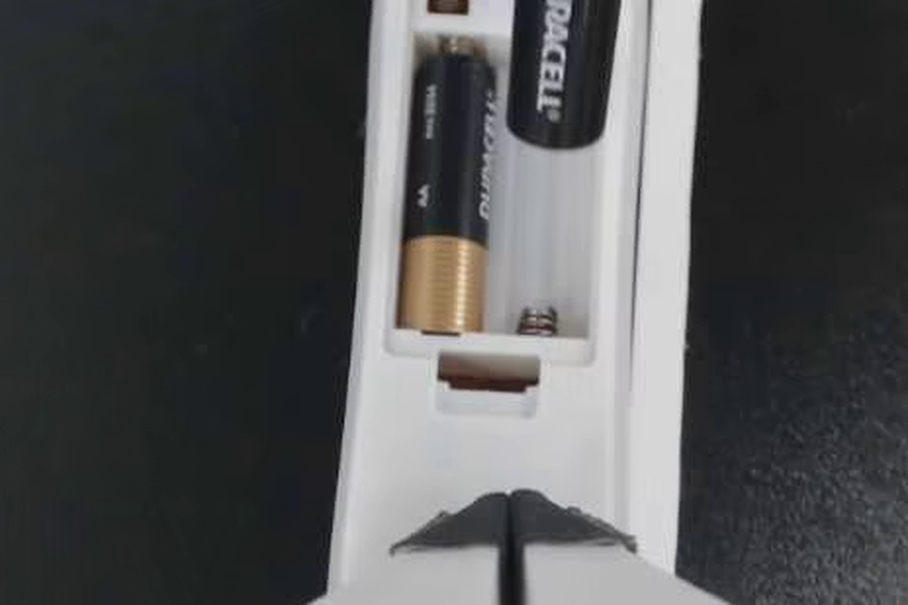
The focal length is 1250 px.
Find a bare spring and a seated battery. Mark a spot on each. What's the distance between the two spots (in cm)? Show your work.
Bare spring: at (537, 316), depth ≈ 19.5 cm
Seated battery: at (453, 194), depth ≈ 19.2 cm
Offset across the image ≈ 2.2 cm
Depth offset = 19.5 - 19.2 = 0.3 cm
Distance = √(offset across the image² + depth offset²) = √(2.2² + 0.3²) = 2.2 cm
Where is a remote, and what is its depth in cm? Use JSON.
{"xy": [662, 296], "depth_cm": 21.1}
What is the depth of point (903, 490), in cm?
21.8
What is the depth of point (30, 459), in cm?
21.9
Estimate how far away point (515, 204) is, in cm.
19.8
